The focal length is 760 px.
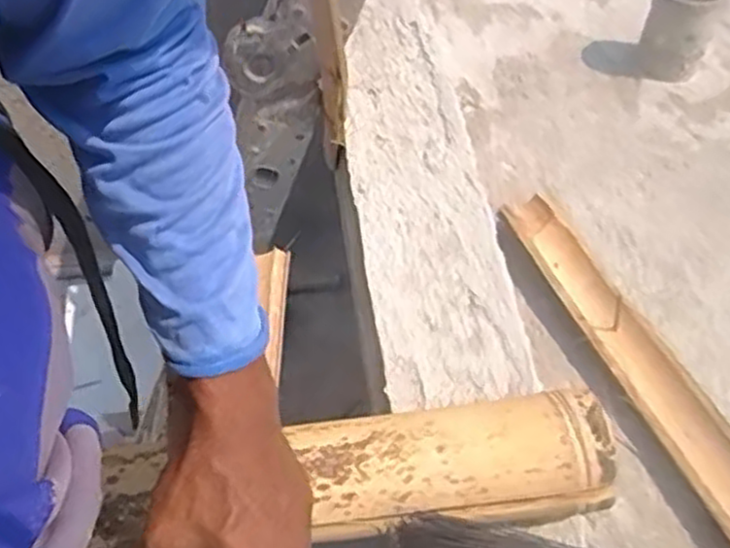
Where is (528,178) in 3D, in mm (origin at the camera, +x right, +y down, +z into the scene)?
(176, -106, 879)

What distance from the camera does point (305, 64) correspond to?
0.692m

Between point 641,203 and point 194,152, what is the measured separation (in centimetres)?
62.5

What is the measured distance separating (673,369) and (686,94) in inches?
15.49

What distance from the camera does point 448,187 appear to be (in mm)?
788

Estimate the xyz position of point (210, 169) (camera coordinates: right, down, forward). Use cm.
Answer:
(-7.7, -5.1, 36.6)

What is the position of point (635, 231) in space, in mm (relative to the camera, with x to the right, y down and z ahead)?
(276, -43, 835)

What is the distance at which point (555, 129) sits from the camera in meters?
0.923

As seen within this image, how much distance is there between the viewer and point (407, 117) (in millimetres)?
849

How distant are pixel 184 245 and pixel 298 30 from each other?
1.214ft

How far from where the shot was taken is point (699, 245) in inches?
32.45

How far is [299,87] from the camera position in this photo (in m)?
0.730

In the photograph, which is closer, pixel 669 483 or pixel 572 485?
pixel 572 485

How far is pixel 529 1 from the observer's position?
1.067 m

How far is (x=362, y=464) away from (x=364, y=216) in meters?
0.302

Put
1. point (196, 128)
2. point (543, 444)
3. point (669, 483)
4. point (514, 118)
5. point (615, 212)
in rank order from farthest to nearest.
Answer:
point (514, 118) → point (615, 212) → point (669, 483) → point (543, 444) → point (196, 128)

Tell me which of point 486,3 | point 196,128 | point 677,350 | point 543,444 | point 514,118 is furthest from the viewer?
point 486,3

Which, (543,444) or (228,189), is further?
(543,444)

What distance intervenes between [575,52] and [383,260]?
0.453 m

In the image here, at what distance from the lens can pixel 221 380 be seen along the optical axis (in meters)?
0.369

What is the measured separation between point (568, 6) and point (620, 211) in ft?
1.204

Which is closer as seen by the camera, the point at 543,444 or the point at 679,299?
the point at 543,444

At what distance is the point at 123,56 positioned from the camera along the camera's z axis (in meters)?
0.314
